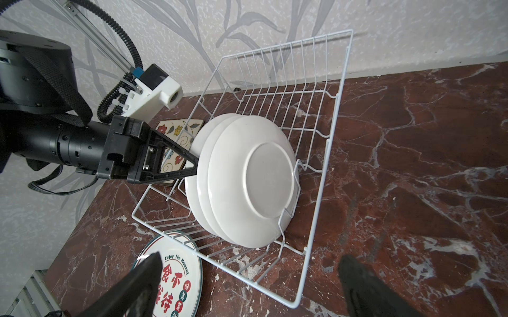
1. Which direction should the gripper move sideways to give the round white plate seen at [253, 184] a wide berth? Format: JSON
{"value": "left"}
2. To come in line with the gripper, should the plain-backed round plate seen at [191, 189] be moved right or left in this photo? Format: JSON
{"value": "right"}
